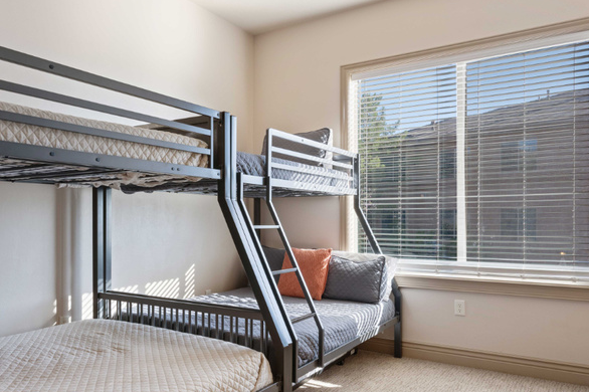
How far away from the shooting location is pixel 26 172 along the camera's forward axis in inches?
76.4

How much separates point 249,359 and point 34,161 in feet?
3.92

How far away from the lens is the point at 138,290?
3.28 meters

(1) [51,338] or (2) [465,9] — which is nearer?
(1) [51,338]

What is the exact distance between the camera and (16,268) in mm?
2523

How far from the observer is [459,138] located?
388 cm

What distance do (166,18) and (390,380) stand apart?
9.64 ft

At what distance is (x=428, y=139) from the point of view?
3997mm

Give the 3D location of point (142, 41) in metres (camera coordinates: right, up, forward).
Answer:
(-1.05, 1.05, 3.42)

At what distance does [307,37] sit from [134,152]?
2.89 meters

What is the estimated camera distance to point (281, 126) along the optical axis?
14.7 feet

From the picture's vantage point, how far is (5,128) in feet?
4.56

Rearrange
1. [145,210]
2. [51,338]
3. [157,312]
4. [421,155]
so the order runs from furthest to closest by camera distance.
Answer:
[421,155] → [145,210] → [157,312] → [51,338]

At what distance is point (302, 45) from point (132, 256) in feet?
7.66

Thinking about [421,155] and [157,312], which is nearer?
[157,312]

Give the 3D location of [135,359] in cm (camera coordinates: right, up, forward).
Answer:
(-67, -69, 201)

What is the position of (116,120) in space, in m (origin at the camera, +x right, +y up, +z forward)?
(-1.18, 0.50, 3.22)

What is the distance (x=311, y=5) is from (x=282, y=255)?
1952mm

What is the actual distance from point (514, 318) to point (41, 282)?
9.99 feet

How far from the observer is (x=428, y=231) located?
3960 millimetres

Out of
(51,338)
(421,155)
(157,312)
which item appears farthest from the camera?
(421,155)

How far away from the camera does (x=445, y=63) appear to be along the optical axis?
3.94 metres

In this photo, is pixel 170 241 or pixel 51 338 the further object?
pixel 170 241
